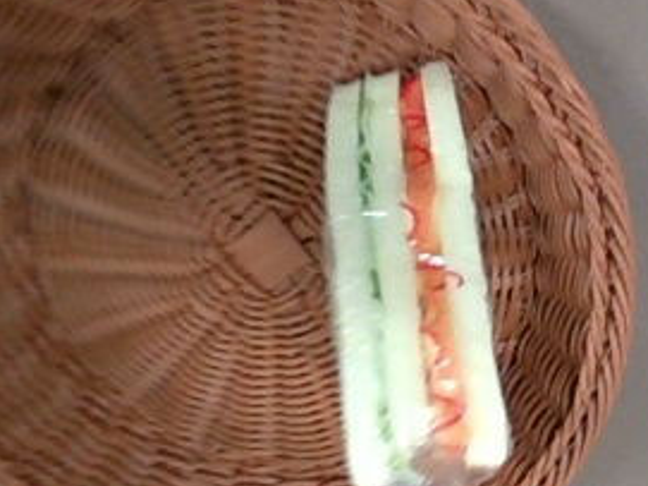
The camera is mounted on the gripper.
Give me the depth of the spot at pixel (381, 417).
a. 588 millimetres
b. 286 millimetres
b
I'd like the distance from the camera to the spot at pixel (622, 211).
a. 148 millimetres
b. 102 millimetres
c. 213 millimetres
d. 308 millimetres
d
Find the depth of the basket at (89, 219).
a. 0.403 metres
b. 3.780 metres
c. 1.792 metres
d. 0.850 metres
a
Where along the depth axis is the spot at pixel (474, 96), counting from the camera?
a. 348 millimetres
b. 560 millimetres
a
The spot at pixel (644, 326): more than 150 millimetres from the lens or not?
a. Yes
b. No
a
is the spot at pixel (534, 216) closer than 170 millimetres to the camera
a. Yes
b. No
b
